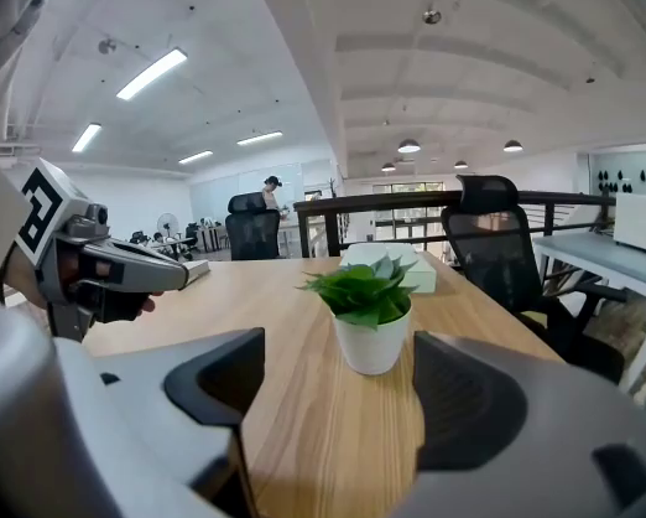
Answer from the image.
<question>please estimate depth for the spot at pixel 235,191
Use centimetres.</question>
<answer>557.4 centimetres</answer>
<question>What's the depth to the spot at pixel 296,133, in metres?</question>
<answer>4.809 metres</answer>
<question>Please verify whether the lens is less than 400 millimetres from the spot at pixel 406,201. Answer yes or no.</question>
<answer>No</answer>
